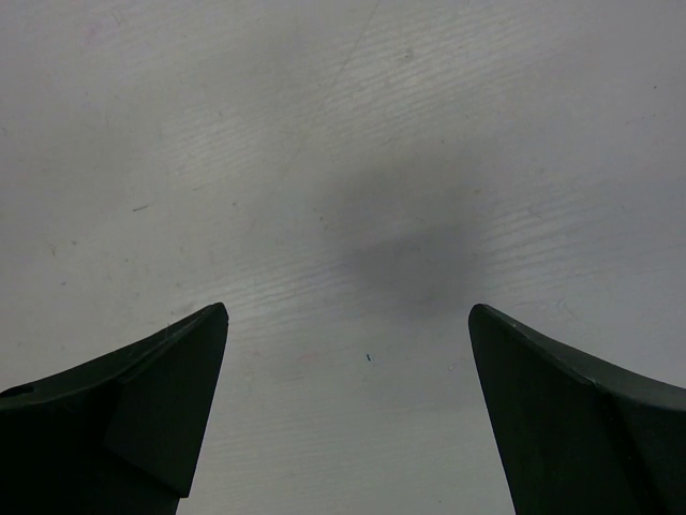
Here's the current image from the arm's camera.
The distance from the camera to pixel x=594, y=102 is 17.2 cm.
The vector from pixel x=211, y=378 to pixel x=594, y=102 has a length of 18.1 cm.
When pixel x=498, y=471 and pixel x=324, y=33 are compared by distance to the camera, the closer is pixel x=324, y=33.
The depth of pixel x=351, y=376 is 22.7 cm.
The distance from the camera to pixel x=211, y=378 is 13.3 cm.
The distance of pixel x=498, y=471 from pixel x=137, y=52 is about 28.2 cm.
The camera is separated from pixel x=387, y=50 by 17.8 cm.
